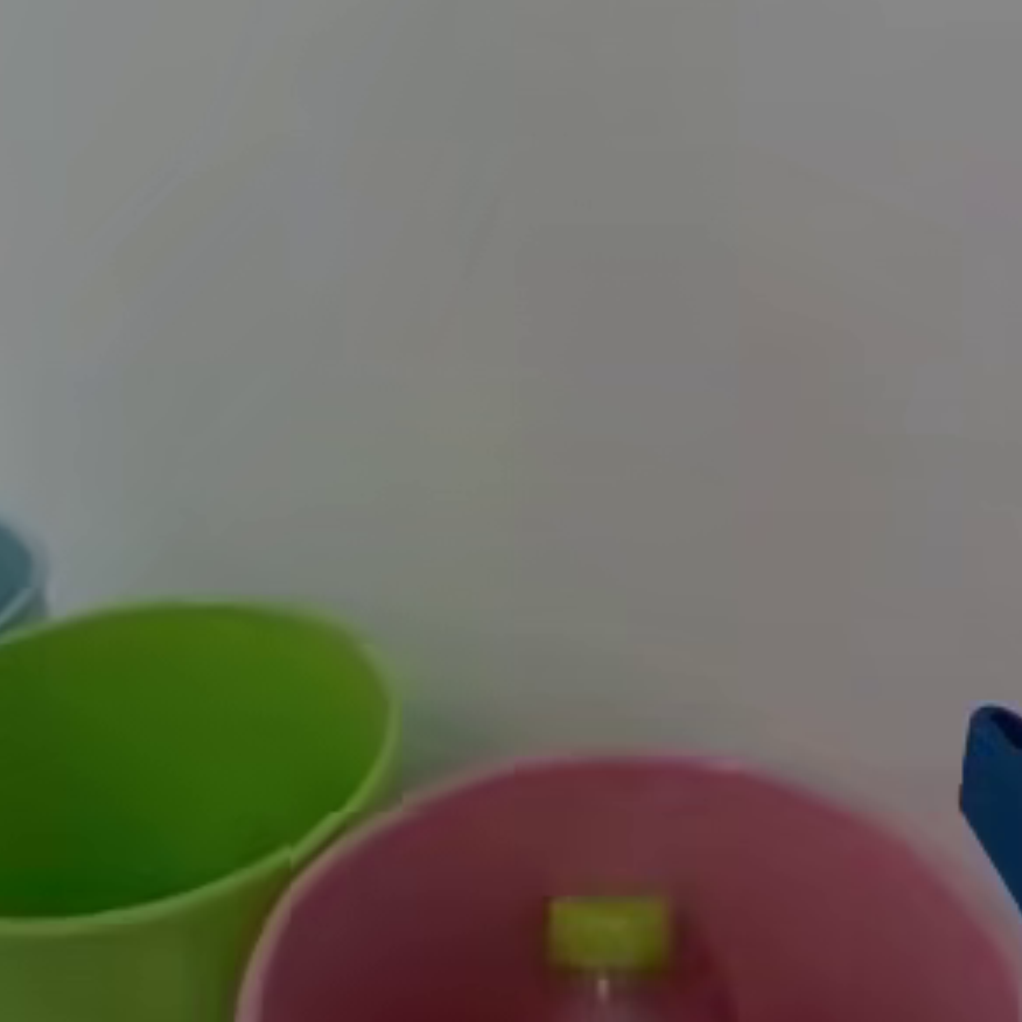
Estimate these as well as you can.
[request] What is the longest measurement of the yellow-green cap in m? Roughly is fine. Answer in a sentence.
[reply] At its longest, the yellow-green cap measures roughly 0.03 meters.
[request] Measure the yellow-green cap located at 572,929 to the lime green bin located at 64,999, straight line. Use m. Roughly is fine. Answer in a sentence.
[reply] The vector from the yellow-green cap located at 572,929 to the lime green bin located at 64,999 has a length of 0.13 meters.
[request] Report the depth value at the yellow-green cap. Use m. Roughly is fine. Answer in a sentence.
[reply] Seen from the camera, the yellow-green cap lies at a depth of 0.36 meters.
